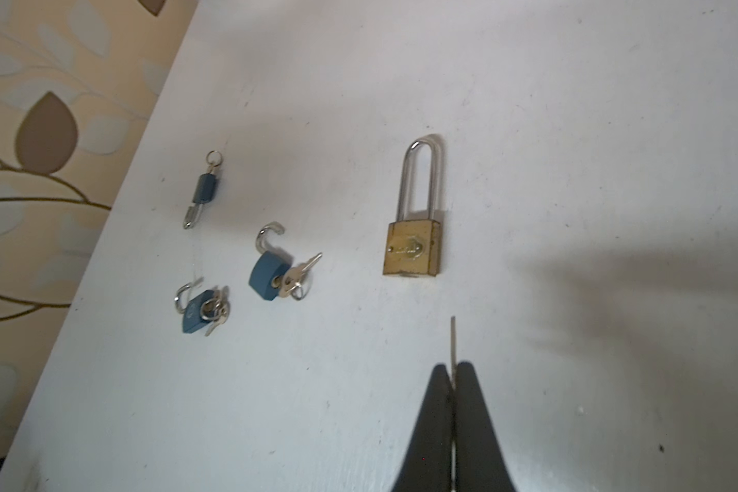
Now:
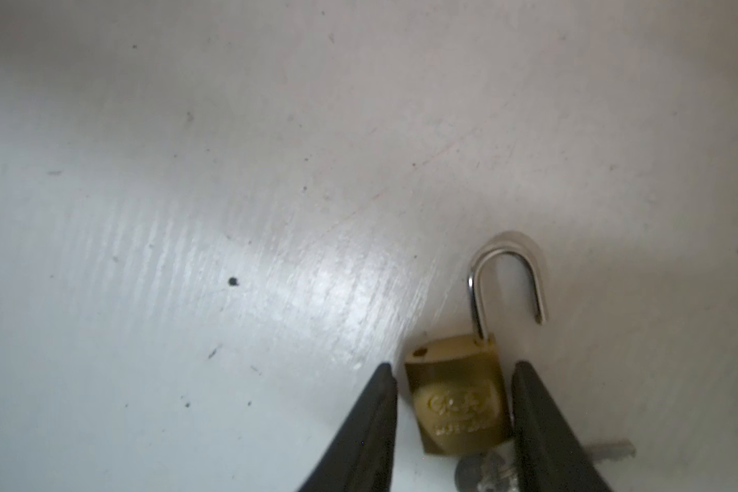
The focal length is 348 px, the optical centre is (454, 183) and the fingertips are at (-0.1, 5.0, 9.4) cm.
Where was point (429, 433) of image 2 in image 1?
out of view
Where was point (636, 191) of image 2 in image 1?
[568, 406]
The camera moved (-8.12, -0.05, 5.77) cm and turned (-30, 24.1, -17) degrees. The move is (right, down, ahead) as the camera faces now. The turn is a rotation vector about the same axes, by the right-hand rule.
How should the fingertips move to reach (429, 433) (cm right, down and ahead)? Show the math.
In image 1: out of view, so can't triangulate
Depth: about 8.7 cm
Right of the camera: about -0.6 cm
Down from the camera: about 5.9 cm
Offset = (right, down, depth) - fingertips = (-0.6, 5.9, 8.7) - (-0.1, 5.0, 9.4) = (-0.5, 0.9, -0.7) cm
Would the fingertips close on that exact spot? yes
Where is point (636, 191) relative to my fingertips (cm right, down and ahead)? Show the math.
In image 1: (568, 406)
Lens distortion: small
With the camera's turn undone = (568, 406) rotated by (30, -24.1, 17) degrees = (377, 196)
Parallax in x = 377 - 636 = -259 px
Pixels from centre = 377 - 454 = -77 px
Depth = (focal length * move right - pixels from centre * move ahead) / parallax = (348 * (-8.12) - (-77) * 5.77) / (-259) = (-2825.76 - (-444.29)) / (-259) = -2381.47 / (-259) = 9.2 cm
Right of the camera = (x - centre x) * depth / focal length = (636 - 454) * 9.2 / 348 = 4.8 cm
Down from the camera = (y - centre y) * depth / focal length = (191 - 183) * 9.2 / 348 = 0.2 cm
Offset = (right, down, depth) - fingertips = (4.8, 0.2, 9.2) - (-0.1, 5.0, 9.4) = (4.9, -4.8, -0.2) cm
Would the fingertips close on that exact spot? no
